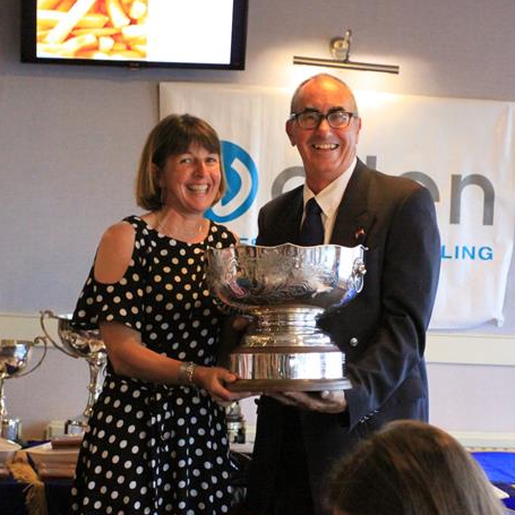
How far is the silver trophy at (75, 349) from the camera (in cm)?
341.2
